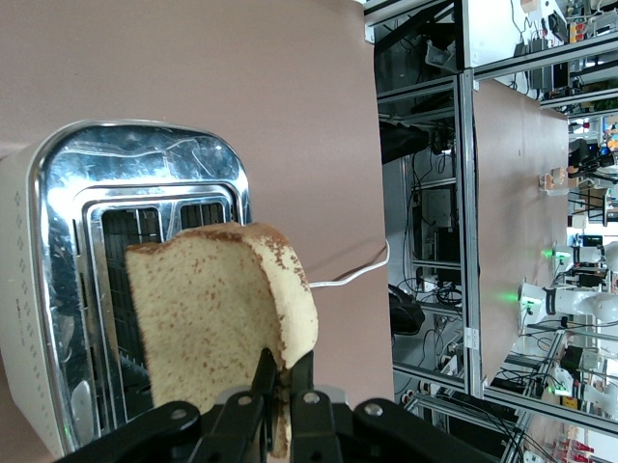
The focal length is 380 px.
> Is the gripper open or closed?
Closed on the bread
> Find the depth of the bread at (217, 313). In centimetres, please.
17 cm
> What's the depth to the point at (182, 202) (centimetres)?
26 cm
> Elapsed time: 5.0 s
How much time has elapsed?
5.0 seconds
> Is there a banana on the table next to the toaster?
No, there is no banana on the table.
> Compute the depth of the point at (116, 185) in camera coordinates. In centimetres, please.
23 cm
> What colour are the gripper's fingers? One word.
Black
